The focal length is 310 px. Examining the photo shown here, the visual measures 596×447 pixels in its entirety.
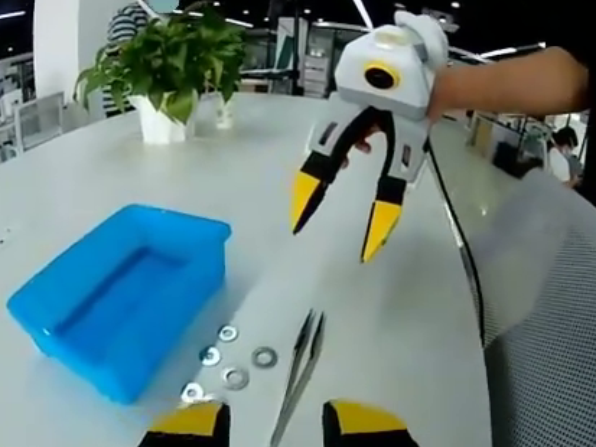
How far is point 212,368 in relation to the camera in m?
0.188

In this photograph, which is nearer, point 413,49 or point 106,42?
point 413,49

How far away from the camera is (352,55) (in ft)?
0.645

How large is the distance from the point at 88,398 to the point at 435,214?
1.618ft

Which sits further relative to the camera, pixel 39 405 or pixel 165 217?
pixel 165 217

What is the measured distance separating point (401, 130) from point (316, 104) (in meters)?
1.316

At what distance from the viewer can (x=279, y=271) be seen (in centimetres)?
29.1

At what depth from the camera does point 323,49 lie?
5.450 meters

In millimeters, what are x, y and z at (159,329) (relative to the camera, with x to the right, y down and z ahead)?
(-91, 68, 177)

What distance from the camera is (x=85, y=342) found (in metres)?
0.182

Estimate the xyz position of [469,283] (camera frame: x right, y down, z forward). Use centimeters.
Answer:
(20.3, 6.3, 31.2)

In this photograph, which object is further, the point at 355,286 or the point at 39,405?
the point at 355,286

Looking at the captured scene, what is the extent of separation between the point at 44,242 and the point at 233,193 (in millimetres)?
277

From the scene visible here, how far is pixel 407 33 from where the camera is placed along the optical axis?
0.627 feet

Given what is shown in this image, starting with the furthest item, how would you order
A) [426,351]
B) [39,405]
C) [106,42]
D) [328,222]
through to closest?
1. [106,42]
2. [328,222]
3. [426,351]
4. [39,405]

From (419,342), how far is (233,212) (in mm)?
268

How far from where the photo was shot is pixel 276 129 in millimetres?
835

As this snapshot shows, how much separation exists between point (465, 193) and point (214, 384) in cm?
341.5

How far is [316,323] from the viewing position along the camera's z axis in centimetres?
23.7

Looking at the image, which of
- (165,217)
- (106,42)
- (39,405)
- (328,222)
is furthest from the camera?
(106,42)

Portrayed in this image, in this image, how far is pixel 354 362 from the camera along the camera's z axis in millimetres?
207

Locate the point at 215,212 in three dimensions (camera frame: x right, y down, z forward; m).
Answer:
(-0.105, -0.015, 0.383)

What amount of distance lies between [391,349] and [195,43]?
0.614 meters
